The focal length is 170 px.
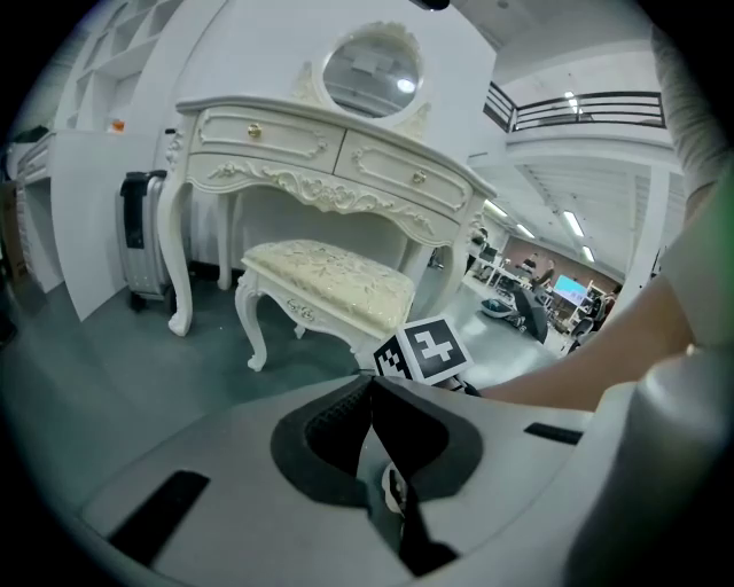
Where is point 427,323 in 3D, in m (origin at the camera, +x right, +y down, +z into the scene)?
(0.059, 0.035, 0.171)

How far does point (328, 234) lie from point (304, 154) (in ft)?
1.608

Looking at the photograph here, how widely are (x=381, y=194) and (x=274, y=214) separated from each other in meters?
0.587

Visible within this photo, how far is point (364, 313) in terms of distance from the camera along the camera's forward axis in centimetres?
27.5

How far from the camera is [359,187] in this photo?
38.6cm

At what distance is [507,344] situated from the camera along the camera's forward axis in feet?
4.390

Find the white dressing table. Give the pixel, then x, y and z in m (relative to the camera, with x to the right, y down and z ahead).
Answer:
[334, 150], at (-0.082, -0.328, 0.337)

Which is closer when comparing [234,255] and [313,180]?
[313,180]

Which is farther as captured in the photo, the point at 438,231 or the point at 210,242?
the point at 210,242

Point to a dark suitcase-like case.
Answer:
(142, 235)

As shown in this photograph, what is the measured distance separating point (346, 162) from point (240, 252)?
0.749 metres

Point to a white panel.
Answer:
(86, 218)

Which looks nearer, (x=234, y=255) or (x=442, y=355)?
(x=442, y=355)

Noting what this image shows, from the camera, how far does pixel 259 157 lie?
30.0 cm

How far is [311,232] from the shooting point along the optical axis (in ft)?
2.602

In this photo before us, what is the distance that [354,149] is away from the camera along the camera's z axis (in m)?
0.341

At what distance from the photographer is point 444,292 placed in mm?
566

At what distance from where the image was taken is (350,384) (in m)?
0.093

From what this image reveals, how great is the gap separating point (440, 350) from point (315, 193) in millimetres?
410

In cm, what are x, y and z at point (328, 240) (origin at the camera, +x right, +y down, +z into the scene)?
(-20.1, -24.8, 82.5)

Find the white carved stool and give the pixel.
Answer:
(334, 287)
